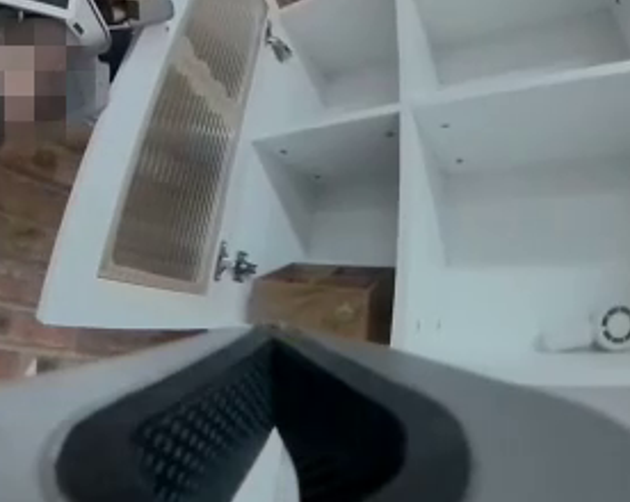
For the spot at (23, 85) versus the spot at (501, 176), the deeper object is the spot at (501, 176).
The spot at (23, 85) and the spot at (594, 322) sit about 745 millimeters from each other.
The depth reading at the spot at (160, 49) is 314 millimeters.
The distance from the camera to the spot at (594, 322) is 461 millimeters.
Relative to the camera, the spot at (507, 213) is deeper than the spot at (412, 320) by 147 millimeters.
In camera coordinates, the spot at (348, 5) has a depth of 578 millimeters.
